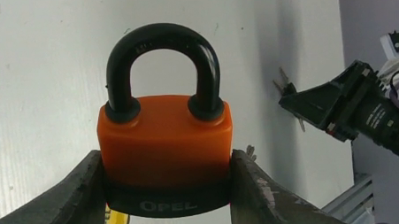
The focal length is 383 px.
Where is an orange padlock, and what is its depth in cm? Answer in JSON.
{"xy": [165, 138], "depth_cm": 12.0}
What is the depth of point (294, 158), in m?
0.592
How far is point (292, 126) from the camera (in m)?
0.592
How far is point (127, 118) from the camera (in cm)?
12.2
